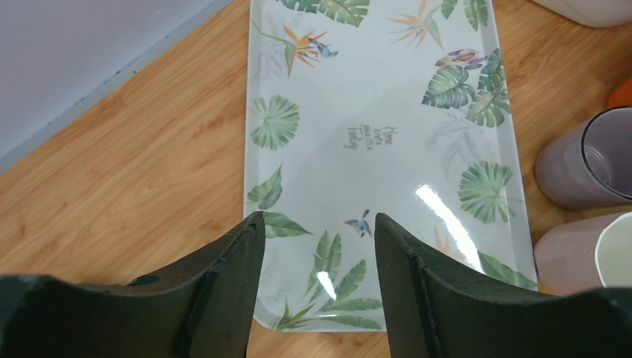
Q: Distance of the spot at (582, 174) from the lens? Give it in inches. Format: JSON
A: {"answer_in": 11.5}
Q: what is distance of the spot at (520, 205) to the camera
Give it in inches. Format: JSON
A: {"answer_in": 13.6}
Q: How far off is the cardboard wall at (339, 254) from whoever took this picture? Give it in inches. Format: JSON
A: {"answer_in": null}
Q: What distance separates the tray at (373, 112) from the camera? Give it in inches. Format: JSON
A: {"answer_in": 15.4}
